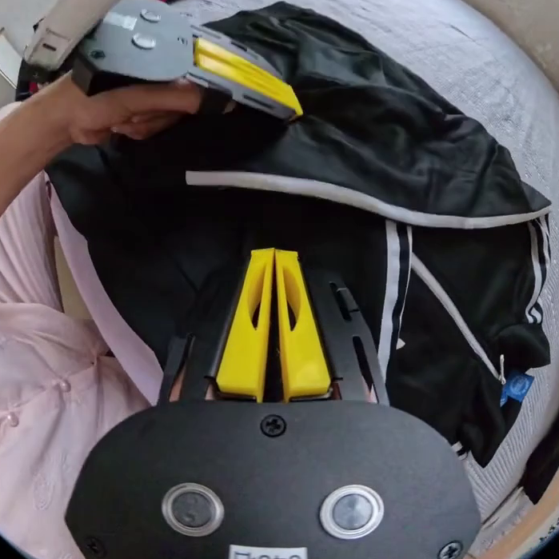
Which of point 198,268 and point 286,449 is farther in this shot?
point 198,268

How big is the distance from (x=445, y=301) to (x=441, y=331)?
26mm

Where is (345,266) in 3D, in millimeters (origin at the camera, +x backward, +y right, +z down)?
(-159, 48, -9)

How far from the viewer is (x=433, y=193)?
0.176 m

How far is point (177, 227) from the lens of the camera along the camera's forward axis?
0.164 metres

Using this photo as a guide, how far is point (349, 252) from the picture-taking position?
0.522 ft

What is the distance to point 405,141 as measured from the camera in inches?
6.53

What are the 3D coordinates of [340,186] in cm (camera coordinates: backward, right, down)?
(-15.2, 4.5, -6.7)

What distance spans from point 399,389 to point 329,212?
163 millimetres

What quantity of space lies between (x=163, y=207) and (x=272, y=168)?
95 millimetres

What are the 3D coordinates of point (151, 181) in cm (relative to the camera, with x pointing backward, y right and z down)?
(-16.4, -11.2, -8.3)

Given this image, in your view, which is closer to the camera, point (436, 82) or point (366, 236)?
point (366, 236)

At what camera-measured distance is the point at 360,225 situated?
0.160 meters

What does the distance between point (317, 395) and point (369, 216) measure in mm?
140

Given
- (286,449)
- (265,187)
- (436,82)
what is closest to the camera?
(286,449)

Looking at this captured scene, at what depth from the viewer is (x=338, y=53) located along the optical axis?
0.564ft

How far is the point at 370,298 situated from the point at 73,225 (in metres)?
0.275

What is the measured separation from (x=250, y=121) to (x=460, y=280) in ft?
0.777

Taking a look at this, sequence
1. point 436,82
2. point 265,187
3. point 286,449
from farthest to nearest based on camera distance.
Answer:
point 436,82, point 265,187, point 286,449

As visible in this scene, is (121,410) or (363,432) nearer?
(363,432)

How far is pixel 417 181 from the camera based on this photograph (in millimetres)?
164

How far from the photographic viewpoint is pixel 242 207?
0.536 ft

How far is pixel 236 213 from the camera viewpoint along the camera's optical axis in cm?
16.4
